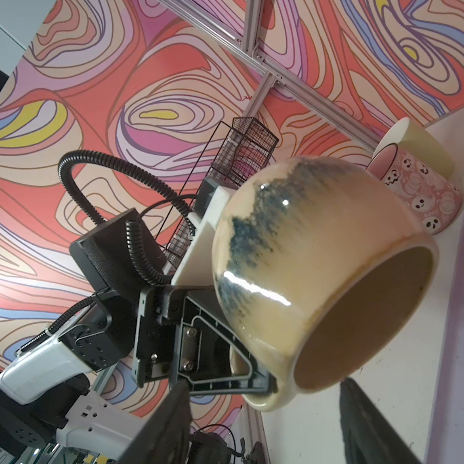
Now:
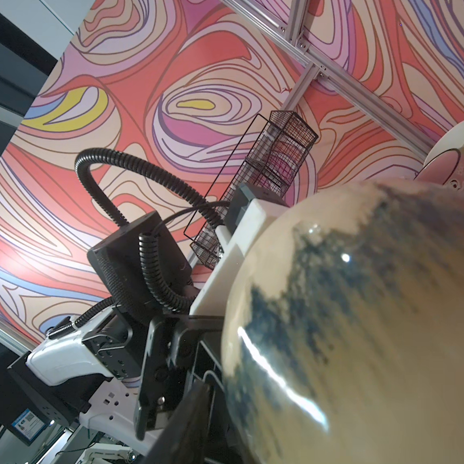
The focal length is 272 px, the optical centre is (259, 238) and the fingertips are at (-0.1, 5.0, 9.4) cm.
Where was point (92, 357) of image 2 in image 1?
[70, 354]
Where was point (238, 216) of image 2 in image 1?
[206, 201]
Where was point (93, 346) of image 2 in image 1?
[70, 341]
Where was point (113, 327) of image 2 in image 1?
[90, 317]
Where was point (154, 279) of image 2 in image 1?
[139, 258]
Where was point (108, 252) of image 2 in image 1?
[95, 240]
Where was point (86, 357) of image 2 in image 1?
[64, 357]
